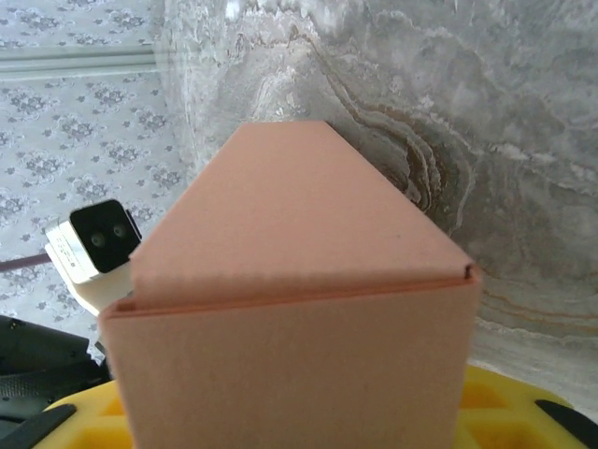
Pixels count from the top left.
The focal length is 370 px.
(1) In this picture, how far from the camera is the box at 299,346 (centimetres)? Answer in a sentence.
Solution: The distance between the lens and the box at 299,346 is 5 cm.
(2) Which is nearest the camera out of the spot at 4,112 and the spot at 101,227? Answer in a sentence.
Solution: The nearer to the camera, of the spot at 4,112 and the spot at 101,227, is the spot at 101,227.
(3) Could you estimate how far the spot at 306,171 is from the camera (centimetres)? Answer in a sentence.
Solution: The range from the camera to the spot at 306,171 is 8 cm.
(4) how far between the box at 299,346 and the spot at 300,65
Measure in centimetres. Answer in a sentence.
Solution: Going straight from the box at 299,346 to the spot at 300,65 covers 17 cm.
